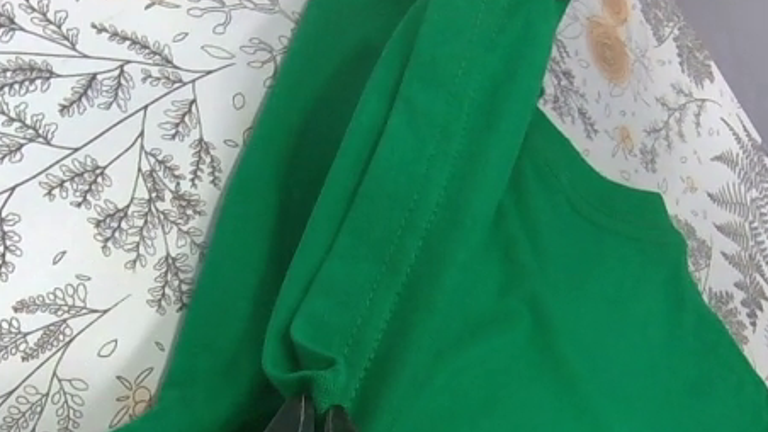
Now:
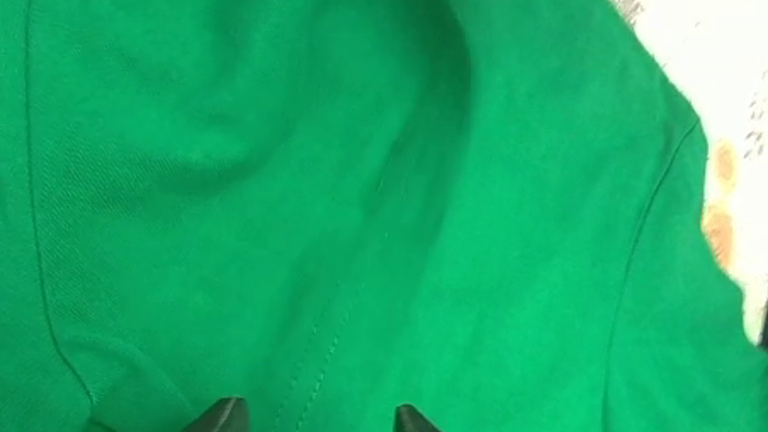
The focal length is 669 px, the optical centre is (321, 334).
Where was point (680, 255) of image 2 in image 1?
out of view
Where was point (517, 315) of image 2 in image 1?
out of view
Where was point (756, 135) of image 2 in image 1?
out of view
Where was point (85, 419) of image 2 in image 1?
out of view
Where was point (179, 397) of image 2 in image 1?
out of view
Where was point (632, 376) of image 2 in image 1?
out of view
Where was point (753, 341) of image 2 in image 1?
out of view
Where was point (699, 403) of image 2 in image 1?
out of view
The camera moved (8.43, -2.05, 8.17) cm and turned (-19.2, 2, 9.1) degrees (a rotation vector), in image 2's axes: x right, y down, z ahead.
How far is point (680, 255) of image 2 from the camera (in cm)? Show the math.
In image 1: out of view, so can't triangulate
Depth ~ 29.5 cm
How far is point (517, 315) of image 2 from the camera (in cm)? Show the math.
In image 1: out of view, so can't triangulate
Depth ~ 23.6 cm
